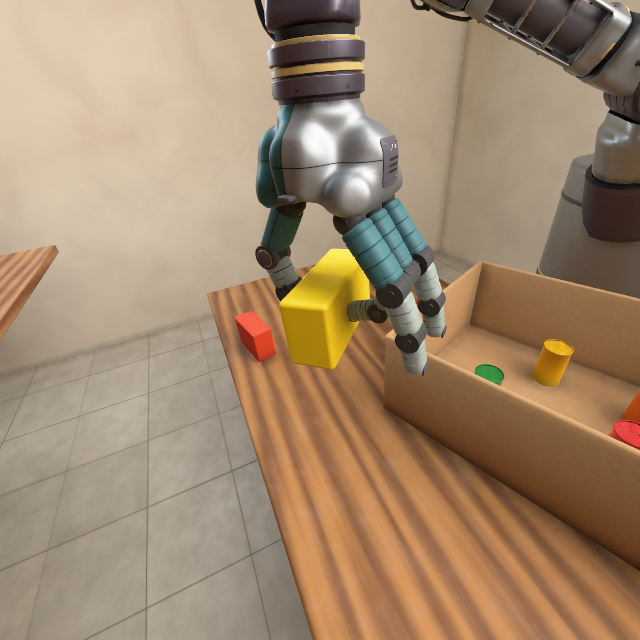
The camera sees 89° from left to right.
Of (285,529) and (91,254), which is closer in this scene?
(285,529)

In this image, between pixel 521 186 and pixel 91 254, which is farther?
pixel 521 186

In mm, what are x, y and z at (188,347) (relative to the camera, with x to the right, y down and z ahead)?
(-908, 190, 2258)

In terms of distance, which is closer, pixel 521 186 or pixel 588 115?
pixel 588 115

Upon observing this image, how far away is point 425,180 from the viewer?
2.742 meters

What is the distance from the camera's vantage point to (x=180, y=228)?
7.104 feet

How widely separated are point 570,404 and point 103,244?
240.2cm

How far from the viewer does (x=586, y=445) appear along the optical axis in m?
0.462

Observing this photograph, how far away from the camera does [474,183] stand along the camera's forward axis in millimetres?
2587

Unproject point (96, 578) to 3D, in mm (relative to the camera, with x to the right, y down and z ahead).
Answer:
(-801, 927, 1172)

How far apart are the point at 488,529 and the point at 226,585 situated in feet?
3.271

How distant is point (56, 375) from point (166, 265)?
999 millimetres

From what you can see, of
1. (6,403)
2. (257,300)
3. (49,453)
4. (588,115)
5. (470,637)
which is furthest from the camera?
(6,403)

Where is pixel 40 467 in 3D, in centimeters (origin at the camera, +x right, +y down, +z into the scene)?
(-134.4, 70.9, 157.2)

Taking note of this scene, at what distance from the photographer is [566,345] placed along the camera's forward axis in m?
0.758

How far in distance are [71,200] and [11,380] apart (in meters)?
1.258

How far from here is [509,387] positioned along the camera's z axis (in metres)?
0.793

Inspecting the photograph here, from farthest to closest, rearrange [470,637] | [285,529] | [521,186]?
[521,186] > [285,529] > [470,637]

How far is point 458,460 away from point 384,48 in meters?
2.521

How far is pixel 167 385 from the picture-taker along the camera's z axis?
1964mm

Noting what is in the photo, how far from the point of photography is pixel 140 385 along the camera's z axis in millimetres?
1985

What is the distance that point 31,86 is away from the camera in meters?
1.586

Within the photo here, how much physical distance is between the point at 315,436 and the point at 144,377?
1698 millimetres
